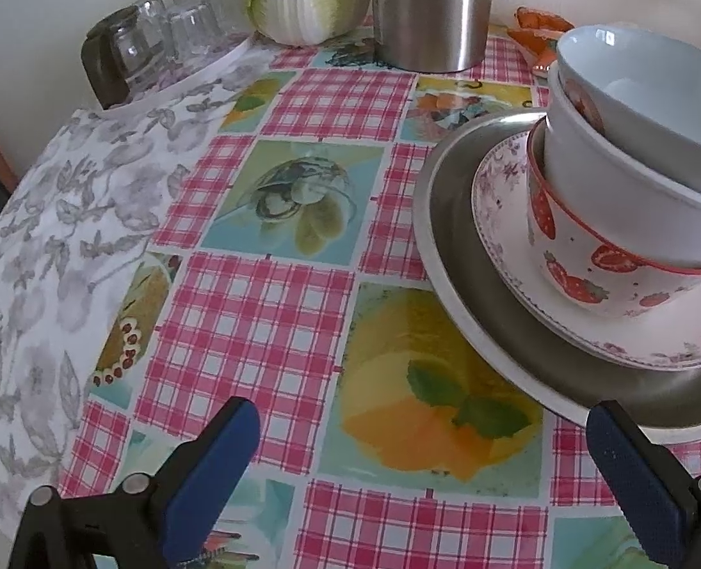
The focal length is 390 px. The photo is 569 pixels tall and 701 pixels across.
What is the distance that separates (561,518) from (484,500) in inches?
1.71

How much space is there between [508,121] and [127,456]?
331 millimetres

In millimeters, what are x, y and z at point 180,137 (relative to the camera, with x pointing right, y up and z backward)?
(-178, 147, -356)

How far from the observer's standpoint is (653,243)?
0.108 metres

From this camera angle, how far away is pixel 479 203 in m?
0.193

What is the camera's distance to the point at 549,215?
143 millimetres

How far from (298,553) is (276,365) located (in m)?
0.108

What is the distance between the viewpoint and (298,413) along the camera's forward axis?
0.208 metres

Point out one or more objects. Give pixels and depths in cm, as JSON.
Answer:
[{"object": "metal tray", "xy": [541, 344], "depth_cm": 14.8}, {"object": "stacked bowls", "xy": [657, 167], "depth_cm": 9.1}]

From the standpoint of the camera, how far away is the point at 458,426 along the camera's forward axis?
19.2 centimetres

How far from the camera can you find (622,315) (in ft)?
0.505

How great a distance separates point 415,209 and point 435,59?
10.32 inches

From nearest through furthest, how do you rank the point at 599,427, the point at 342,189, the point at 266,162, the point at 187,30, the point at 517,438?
the point at 599,427
the point at 517,438
the point at 342,189
the point at 266,162
the point at 187,30

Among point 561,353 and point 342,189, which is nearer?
point 561,353

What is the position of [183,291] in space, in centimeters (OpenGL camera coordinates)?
(-11.8, -0.5, -26.0)

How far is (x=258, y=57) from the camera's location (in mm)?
426

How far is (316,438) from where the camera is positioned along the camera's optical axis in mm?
199
